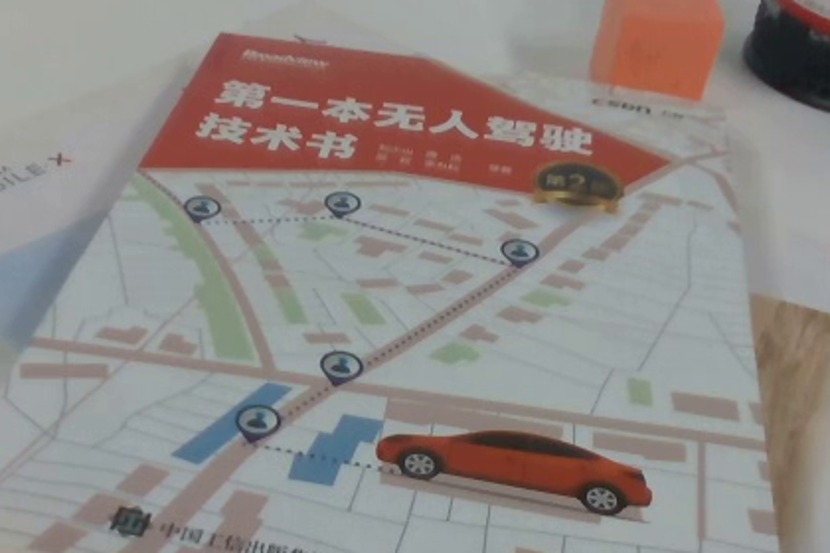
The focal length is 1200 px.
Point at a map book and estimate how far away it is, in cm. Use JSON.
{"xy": [388, 372], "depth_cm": 30.9}
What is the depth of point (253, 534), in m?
0.264
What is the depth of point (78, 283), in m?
0.340
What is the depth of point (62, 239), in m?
0.377
